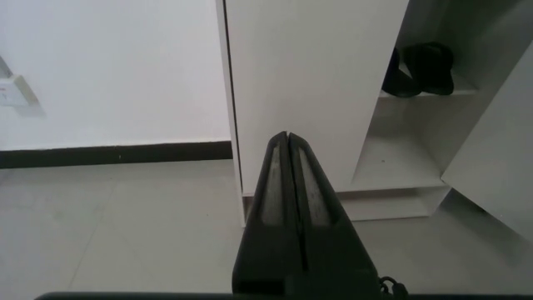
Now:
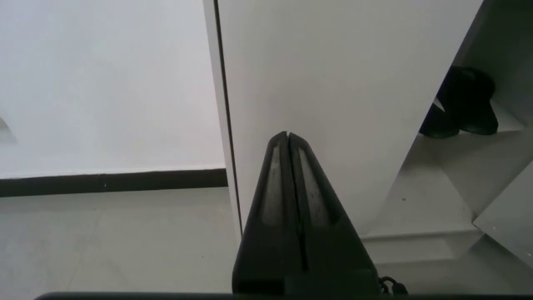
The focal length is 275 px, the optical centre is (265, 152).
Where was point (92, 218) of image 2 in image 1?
[109, 185]
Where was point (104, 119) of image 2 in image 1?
[122, 93]
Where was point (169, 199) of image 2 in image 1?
[177, 169]
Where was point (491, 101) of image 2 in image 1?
[452, 70]
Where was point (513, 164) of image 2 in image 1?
[469, 123]
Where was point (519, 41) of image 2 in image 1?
[471, 20]
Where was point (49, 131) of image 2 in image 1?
[74, 104]
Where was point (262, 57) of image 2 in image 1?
[260, 19]
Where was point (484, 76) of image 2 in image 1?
[446, 50]
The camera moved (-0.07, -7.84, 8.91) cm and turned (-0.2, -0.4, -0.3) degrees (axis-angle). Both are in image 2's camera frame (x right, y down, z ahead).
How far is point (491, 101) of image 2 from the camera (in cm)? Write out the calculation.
Match in image 1: (452, 70)
Lens distortion: small
With the camera's turn undone = (452, 70) rotated by (0.2, 0.4, 0.3) degrees = (455, 70)
Shift in x = 455 - 491 = -36 px
Pixels from centre = 455 - 265 = 190 px
Depth = (focal length * move right - pixels from centre * move ahead) / shift = (275 * (-0.07) - 190 * 8.91) / (-36) = (-19.25 - 1692.9) / (-36) = -1712.15 / (-36) = 47.6 cm
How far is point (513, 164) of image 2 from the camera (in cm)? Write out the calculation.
Match in image 1: (469, 123)
Lens distortion: small
With the camera's turn undone = (469, 123) rotated by (0.2, 0.4, 0.3) degrees = (472, 123)
Shift in x = 472 - 513 = -41 px
Pixels from centre = 472 - 265 = 207 px
Depth = (focal length * move right - pixels from centre * move ahead) / shift = (275 * (-0.07) - 207 * 8.91) / (-41) = (-19.25 - 1844.37) / (-41) = -1863.62 / (-41) = 45.5 cm
